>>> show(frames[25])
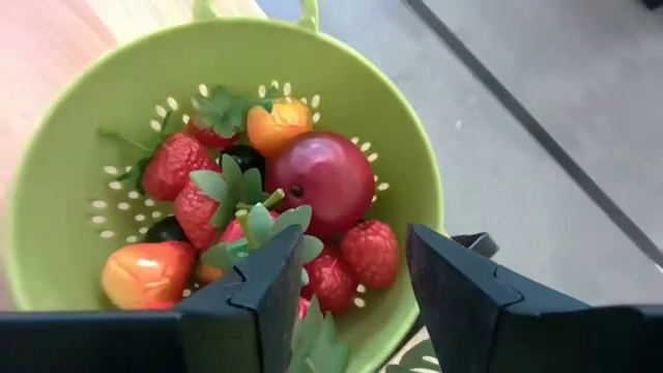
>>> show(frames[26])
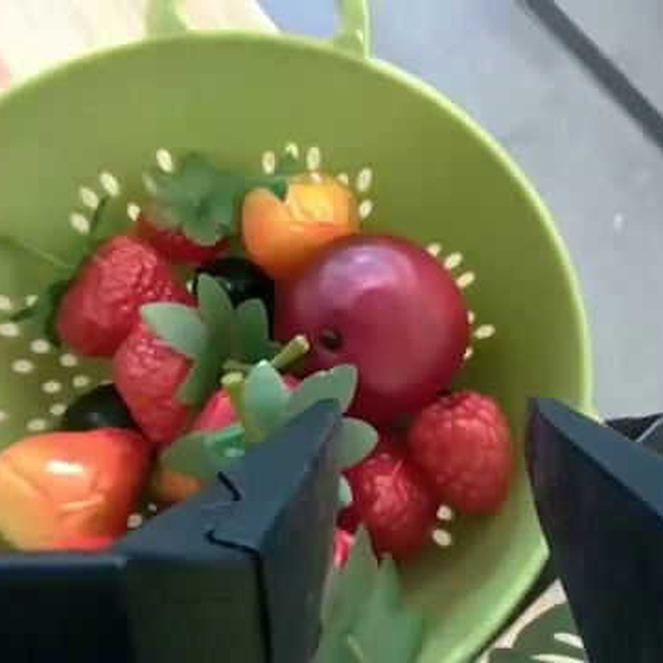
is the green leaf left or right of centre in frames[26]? left
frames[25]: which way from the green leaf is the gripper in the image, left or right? right
